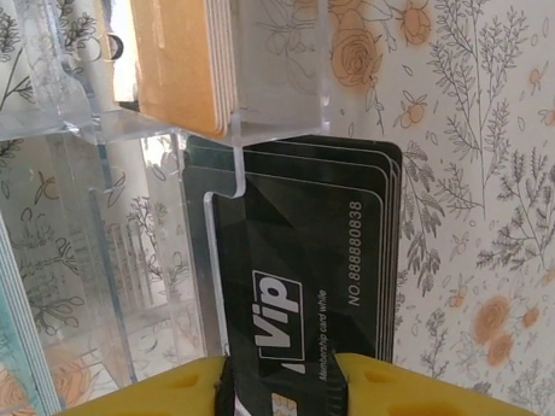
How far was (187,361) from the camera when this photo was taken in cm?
23.2

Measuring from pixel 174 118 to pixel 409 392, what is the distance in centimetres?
7.2

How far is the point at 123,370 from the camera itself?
0.215m

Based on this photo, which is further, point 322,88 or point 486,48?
point 486,48

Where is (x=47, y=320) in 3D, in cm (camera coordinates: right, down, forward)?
(-9.3, 4.5, 19.0)

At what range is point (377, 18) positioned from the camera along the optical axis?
0.219 metres

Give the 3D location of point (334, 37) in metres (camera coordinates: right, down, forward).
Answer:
(0.026, -0.077, 0.212)

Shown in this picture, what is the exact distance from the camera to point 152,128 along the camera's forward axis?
112 mm

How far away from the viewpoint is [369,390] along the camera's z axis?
75mm

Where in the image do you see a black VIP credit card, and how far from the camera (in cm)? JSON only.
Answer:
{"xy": [303, 294], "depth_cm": 11.6}

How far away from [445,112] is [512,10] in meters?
0.070

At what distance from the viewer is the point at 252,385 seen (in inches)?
5.35

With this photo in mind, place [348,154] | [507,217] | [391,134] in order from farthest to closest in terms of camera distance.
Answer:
[507,217], [391,134], [348,154]

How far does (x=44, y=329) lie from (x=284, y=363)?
0.116 meters

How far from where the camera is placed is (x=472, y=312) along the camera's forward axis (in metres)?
0.343

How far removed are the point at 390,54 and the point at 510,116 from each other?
110 mm

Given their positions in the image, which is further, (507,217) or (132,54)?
(507,217)

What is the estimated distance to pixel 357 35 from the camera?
21.7 cm
